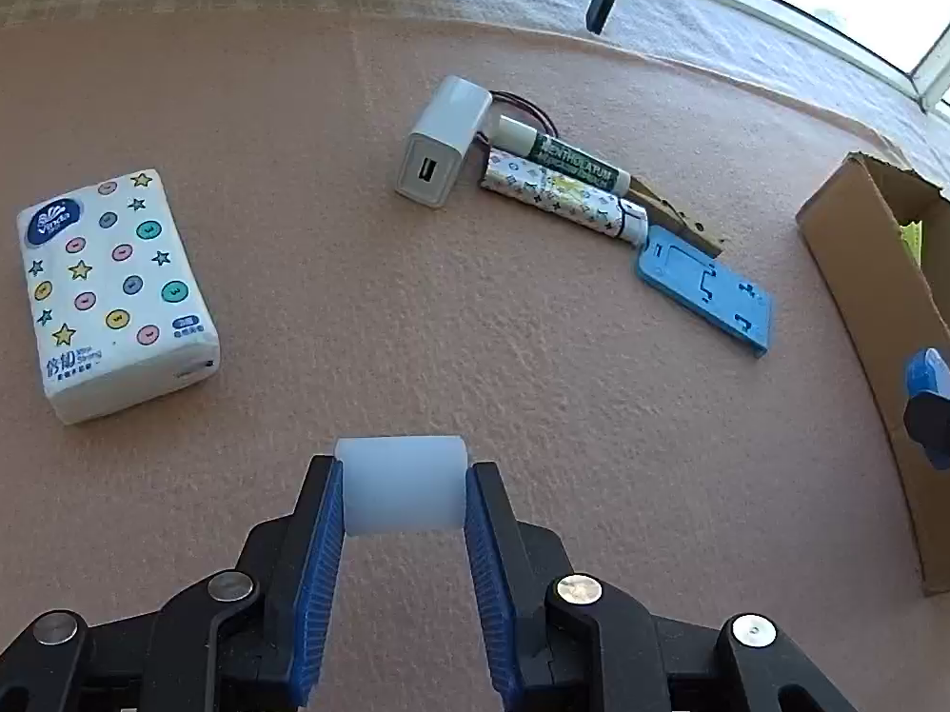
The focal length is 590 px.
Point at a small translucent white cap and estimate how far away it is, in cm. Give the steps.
Position in the image: (398, 481)
Edges: (400, 436), (404, 530)
Span in pixels = sqrt((404 - 400)**2 + (530 - 436)**2) = 94 px
Real span ~ 2.1 cm
Distance from the camera = focal length * real span / span in pixels = 590 * 2.1 / 94 = 13.2 cm
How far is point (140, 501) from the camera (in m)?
0.16
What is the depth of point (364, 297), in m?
0.21
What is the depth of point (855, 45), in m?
0.62
